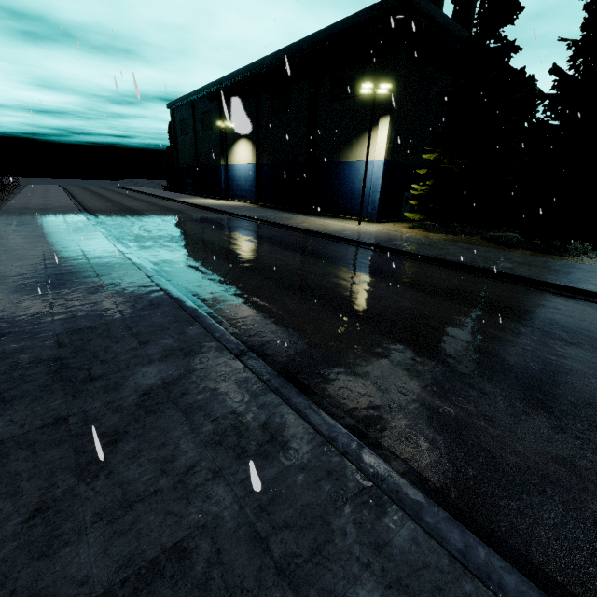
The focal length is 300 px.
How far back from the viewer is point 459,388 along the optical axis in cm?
537

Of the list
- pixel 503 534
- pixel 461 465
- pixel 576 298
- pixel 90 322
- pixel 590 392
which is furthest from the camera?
pixel 576 298

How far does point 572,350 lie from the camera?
6.86 meters

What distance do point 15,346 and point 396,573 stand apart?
6.97m

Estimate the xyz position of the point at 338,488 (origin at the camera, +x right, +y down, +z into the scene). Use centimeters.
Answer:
(43, 206, 324)

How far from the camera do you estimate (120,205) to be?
33.1 metres

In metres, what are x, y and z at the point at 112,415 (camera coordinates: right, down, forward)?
(-2.54, 1.60, 4.07)

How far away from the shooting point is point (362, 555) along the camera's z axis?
266cm

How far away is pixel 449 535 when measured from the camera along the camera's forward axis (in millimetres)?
2818

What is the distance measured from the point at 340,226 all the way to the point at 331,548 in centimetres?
2202

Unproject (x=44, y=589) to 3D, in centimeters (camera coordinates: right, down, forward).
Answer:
(-201, 229, 236)

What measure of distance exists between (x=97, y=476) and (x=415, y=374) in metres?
5.09

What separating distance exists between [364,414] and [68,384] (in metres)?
4.62

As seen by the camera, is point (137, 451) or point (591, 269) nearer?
point (137, 451)

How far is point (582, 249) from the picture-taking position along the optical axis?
18.8m

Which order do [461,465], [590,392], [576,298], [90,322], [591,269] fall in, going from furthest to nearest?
[591,269] → [576,298] → [90,322] → [590,392] → [461,465]

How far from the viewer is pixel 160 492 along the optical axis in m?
3.12

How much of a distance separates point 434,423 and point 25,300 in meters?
9.60

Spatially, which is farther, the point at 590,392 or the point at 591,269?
the point at 591,269

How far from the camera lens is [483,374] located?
5809 mm

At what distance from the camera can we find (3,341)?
18.7ft

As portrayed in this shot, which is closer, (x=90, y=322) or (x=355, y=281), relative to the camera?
(x=90, y=322)

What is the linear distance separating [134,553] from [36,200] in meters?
41.9
